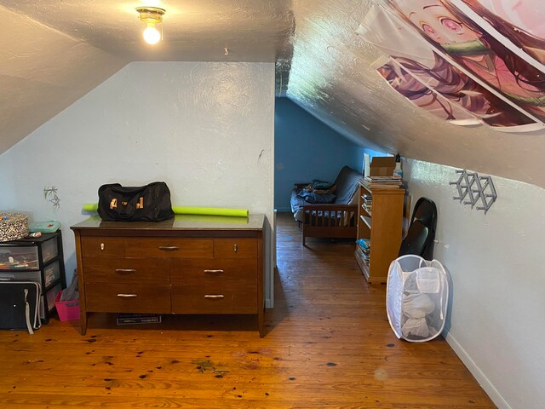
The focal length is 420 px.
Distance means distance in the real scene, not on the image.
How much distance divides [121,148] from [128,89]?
44 cm

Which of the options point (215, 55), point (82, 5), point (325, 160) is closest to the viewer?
point (82, 5)

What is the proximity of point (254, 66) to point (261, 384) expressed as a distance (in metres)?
2.12

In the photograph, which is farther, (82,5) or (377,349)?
(377,349)

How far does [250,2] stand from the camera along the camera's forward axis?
5.72 ft

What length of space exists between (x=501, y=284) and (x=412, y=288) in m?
0.66

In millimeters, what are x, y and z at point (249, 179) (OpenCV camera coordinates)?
(-172, -191, 3168)

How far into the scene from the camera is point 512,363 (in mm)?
2006

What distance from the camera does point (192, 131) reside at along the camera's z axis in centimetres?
312

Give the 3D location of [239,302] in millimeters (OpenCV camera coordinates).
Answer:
(-221, 663, 2805)

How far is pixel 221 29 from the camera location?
7.13ft

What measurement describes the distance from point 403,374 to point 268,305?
1197mm

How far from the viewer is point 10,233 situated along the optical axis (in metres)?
2.89

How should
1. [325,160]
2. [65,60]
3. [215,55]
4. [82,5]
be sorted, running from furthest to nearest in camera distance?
[325,160], [215,55], [65,60], [82,5]

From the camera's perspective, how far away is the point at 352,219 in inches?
198

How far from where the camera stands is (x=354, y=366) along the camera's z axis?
8.19 feet

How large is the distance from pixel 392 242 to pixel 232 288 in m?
1.68

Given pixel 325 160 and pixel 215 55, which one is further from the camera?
pixel 325 160

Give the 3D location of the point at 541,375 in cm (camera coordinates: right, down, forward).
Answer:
(114, 73, 177)

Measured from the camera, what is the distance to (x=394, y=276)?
9.25 ft

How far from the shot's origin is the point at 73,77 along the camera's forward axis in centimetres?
267

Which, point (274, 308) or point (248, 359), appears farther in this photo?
point (274, 308)

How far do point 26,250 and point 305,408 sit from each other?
86.6 inches
